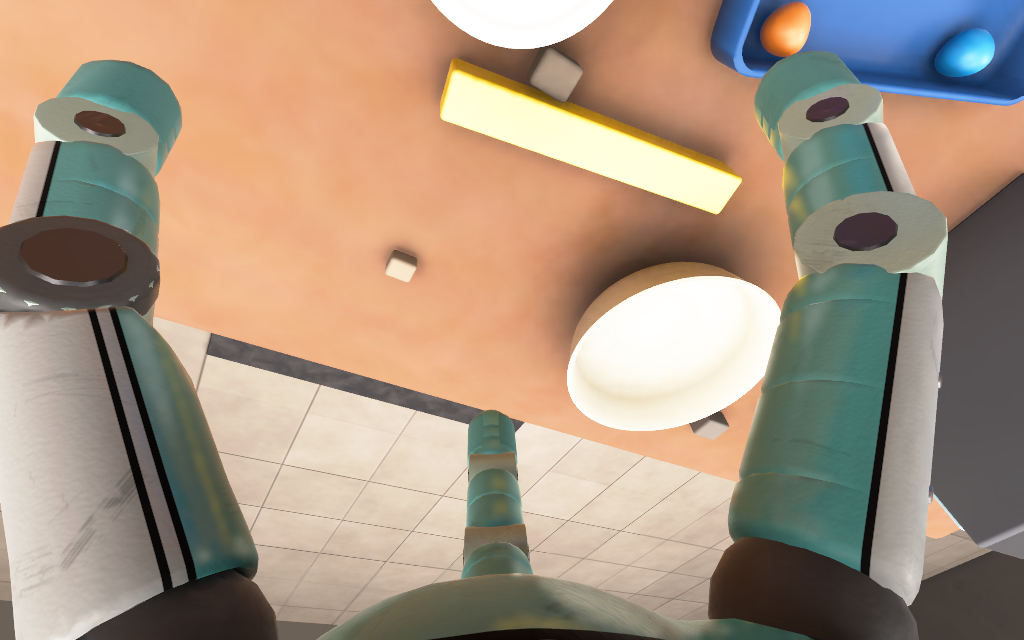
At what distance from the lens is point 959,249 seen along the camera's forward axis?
0.272 m

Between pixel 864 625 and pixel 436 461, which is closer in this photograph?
pixel 864 625

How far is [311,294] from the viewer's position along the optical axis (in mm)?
264

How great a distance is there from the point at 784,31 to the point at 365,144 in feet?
0.574

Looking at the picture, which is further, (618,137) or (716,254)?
(716,254)

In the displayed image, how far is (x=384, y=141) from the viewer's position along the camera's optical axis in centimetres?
21.5

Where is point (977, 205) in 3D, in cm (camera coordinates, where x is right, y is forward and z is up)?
(26.2, 27.1, 6.4)

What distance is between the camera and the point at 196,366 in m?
1.317

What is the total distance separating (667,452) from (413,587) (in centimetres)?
243.1

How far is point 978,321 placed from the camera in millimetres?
253

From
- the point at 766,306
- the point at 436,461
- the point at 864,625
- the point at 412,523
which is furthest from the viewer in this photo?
the point at 412,523

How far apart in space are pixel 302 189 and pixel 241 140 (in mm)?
30

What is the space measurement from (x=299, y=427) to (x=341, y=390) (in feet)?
0.789

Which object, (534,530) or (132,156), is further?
(534,530)

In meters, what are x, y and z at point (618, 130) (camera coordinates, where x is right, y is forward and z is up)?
(0.045, 0.204, 0.080)

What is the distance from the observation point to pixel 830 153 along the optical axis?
0.263 ft

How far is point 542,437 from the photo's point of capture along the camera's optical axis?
1697mm

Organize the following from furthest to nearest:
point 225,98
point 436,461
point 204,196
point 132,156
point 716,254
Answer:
point 436,461
point 716,254
point 204,196
point 225,98
point 132,156

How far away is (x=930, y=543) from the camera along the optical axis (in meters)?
2.755

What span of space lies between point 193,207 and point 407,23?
5.15 inches

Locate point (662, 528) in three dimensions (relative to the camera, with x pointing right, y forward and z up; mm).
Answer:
(708, 2268, -981)

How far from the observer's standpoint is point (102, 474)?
1.91 inches

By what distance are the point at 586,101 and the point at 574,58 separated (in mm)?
19
